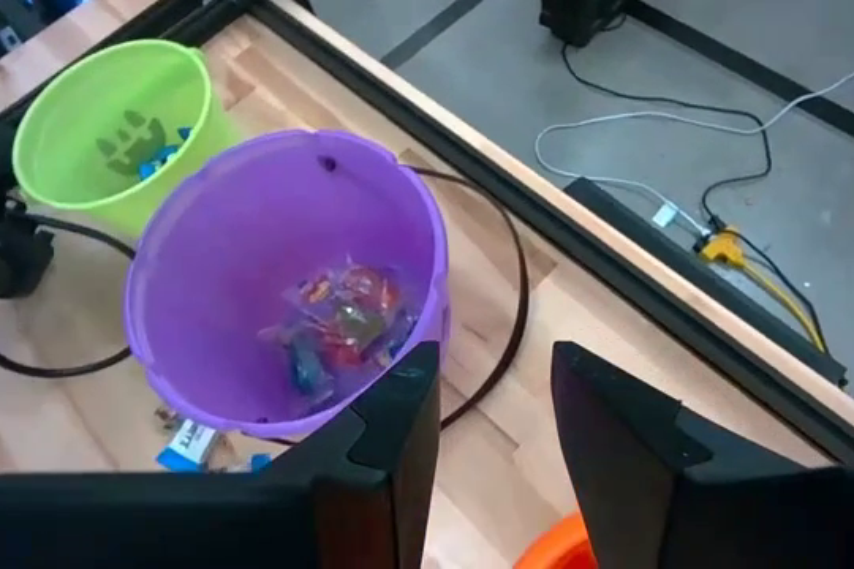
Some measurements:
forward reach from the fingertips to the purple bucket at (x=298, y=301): 25.8 cm
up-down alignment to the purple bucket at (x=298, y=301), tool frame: 9.3 cm down
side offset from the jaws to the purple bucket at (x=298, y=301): 13.1 cm to the left
